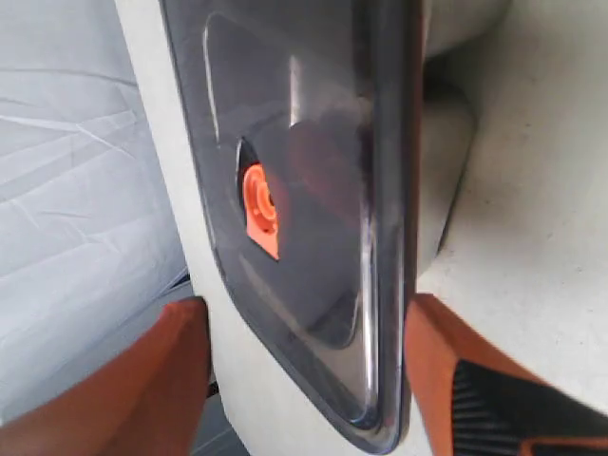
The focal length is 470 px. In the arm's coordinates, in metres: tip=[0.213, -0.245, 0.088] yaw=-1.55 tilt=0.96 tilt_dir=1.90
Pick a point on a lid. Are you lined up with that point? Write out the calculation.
Lid: pixel (300, 95)
Spot straight below the gripper: (405, 275)
Gap right in the image ≈ -0.044 m
Gap up in the image ≈ 0.043 m
Image right, in the arm's axes = (cos(yaw), sin(yaw)) = (cos(-1.55), sin(-1.55)) = (0.021, -1.000)
Image up, in the arm's axes = (-sin(yaw), cos(yaw)) = (1.000, 0.021)
Move = gap right * image right + gap up * image up = -0.044 * (0.021, -1.000) + 0.043 * (1.000, 0.021) = (0.042, 0.045) m
Goal = tip + move = (0.213, -0.245) + (0.042, 0.045) = (0.255, -0.200) m
Distance to move = sqrt(0.042^2 + 0.045^2) = 0.062 m
Lined up (within 0.02 m)? 0.062 >= 0.02, so no
